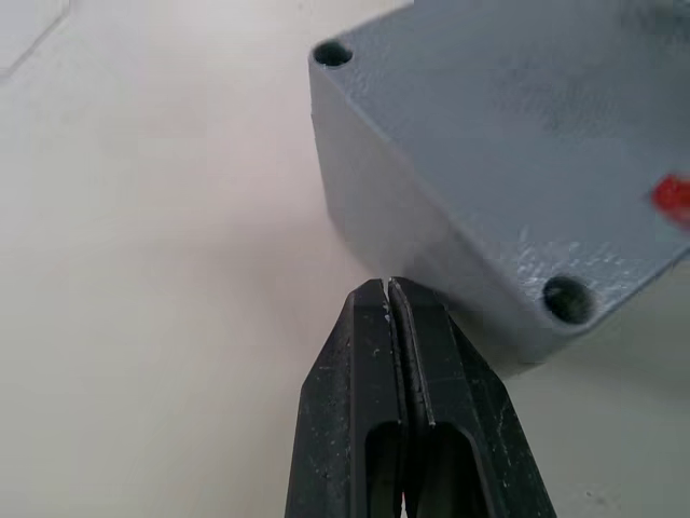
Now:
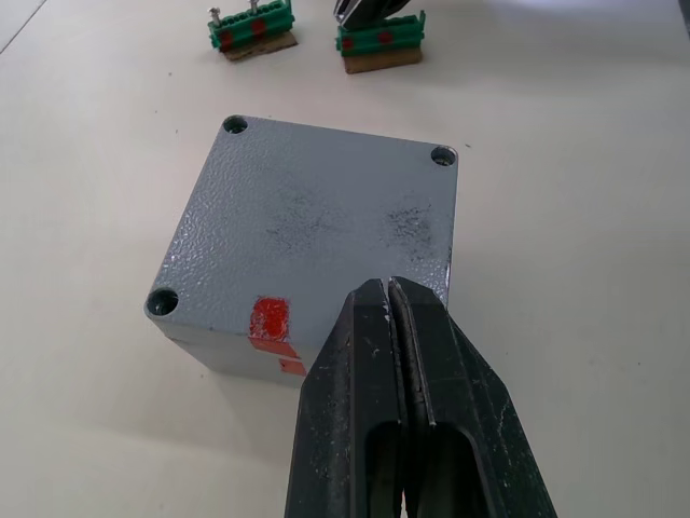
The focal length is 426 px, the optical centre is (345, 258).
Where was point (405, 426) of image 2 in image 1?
on the gripper
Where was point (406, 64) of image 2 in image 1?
out of view
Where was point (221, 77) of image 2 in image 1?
out of view
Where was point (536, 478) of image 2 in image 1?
on the gripper
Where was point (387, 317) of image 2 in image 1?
on the gripper
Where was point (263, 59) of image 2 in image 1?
out of view
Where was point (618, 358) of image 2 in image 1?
out of view
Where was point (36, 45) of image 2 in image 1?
out of view
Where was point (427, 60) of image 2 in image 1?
out of view
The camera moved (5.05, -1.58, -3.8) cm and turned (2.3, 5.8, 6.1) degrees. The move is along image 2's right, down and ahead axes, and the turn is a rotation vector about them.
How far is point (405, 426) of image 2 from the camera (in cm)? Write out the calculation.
Same point in image 1: it moves with the camera, so can't triangulate
Depth by eye ≈ 5.9 cm
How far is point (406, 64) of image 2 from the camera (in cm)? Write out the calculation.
Same point in image 1: out of view, so can't triangulate
Depth by eye ≈ 23.7 cm
